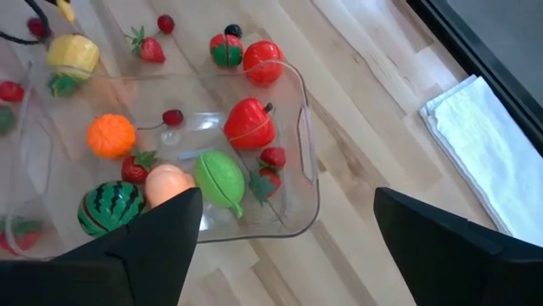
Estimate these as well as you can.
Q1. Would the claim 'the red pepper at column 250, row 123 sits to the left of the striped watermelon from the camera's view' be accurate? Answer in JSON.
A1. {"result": "no"}

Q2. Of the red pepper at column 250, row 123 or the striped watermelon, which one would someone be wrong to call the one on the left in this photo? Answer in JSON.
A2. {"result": "the red pepper"}

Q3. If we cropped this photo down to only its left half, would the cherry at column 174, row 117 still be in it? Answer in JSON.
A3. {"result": "yes"}

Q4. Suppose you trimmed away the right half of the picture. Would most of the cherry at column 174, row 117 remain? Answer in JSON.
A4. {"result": "yes"}

